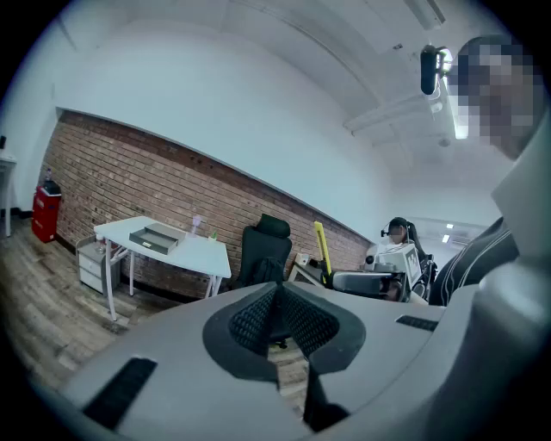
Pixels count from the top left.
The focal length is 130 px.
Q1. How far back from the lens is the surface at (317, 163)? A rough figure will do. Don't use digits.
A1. One hundred thirty-seven centimetres

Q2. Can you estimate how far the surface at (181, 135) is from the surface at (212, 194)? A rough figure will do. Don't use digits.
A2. Fifty-six centimetres

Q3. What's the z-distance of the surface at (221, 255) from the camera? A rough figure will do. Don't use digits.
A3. Eighty-five centimetres

